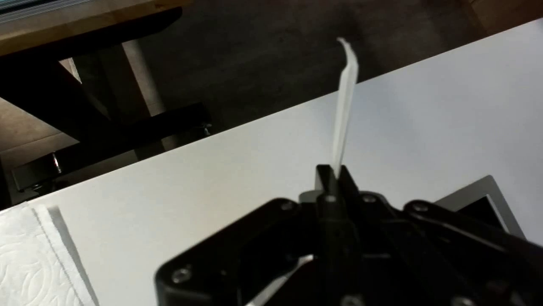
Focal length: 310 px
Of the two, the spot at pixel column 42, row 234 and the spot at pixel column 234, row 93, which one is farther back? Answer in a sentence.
It would be the spot at pixel column 234, row 93.
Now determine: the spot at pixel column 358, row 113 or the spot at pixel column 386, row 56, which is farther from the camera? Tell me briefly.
Probably the spot at pixel column 386, row 56.
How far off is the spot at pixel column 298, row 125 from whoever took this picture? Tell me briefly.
Around 33 centimeters.
